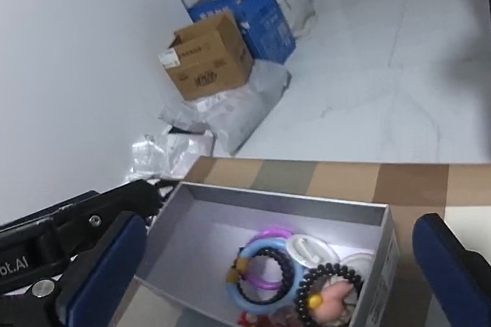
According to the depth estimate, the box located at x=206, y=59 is 1101 millimetres from the camera.
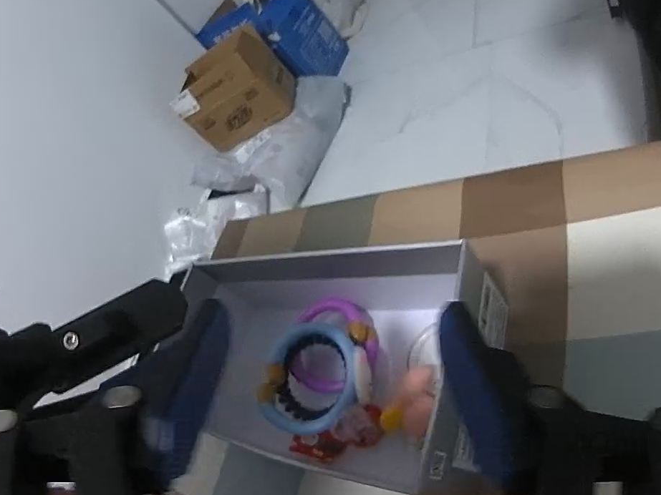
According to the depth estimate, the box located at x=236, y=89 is 1068 millimetres from the camera.
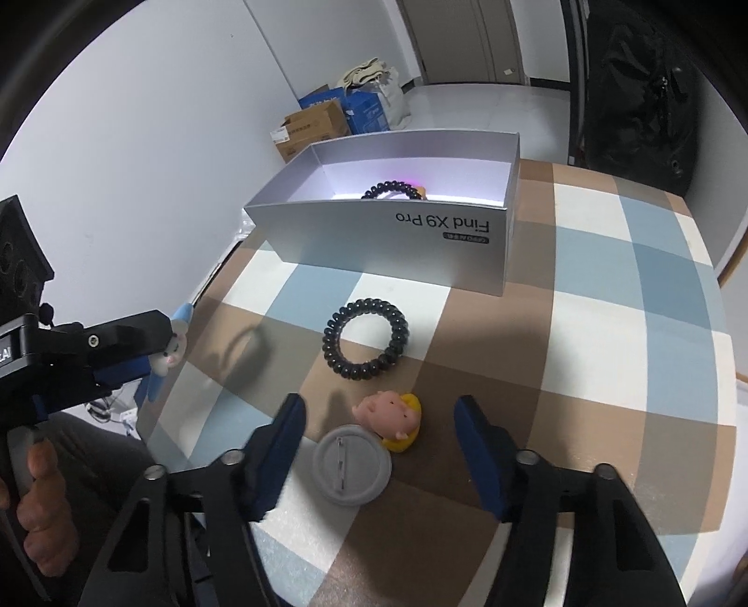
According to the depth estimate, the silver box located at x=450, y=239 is 137 millimetres from the camera.
